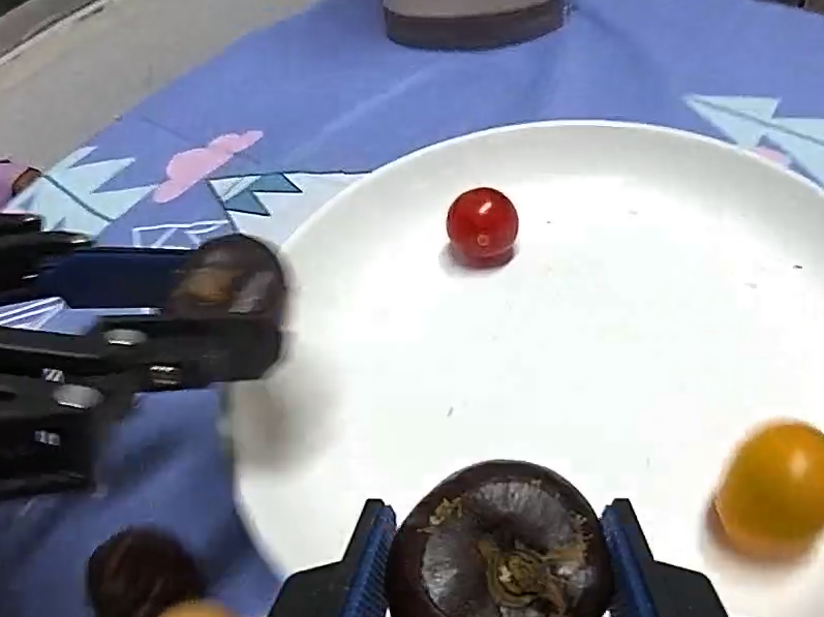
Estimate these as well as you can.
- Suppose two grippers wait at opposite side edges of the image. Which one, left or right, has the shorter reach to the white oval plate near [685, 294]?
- Right.
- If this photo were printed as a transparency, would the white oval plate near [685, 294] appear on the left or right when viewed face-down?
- Left.
